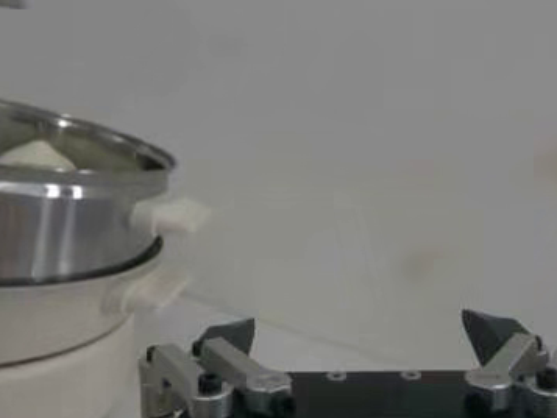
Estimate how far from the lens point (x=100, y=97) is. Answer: 73.7 centimeters
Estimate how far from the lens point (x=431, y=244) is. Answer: 65.7 centimeters
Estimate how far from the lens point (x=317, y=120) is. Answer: 67.0 centimeters
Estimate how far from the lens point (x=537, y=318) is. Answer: 64.3 centimeters
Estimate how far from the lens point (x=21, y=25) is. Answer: 74.5 centimeters
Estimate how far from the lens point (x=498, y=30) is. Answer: 60.2 centimeters
